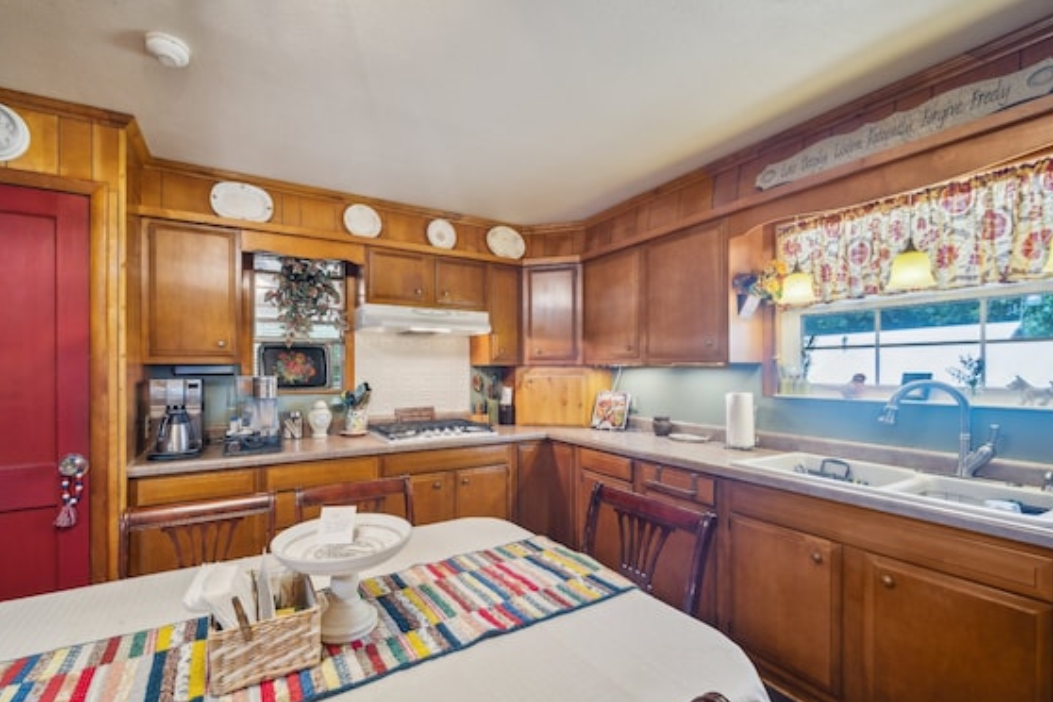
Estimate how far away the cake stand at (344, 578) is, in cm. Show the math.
Edge pixels: (270, 542), (407, 542)
True size ≈ 28.1 cm
Size in pixels = 407 - 270 = 137 px
Focal length ≈ 460 px
Distance = focal length * true size / size in pixels = 460 * 28.1 / 137 = 94.4 cm
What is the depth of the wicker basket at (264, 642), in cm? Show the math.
Edge pixels: (306, 575), (212, 695)
True size ≈ 26.6 cm
Size in pixels = sqrt((306 - 212)^2 + (695 - 575)^2) = 152 px
Distance = focal length * true size / size in pixels = 460 * 26.6 / 152 = 80.5 cm
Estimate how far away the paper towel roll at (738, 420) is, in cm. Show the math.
Edge pixels: (741, 391), (740, 449)
True size ≈ 30.5 cm
Size in pixels = sqrt((741 - 740)^2 + (449 - 391)^2) = 58 px
Distance = focal length * true size / size in pixels = 460 * 30.5 / 58 = 241.9 cm
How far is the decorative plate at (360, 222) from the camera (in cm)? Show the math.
Edge pixels: (342, 221), (382, 221)
True size ≈ 25.3 cm
Size in pixels = 382 - 342 = 40 px
Distance = focal length * true size / size in pixels = 460 * 25.3 / 40 = 290.9 cm
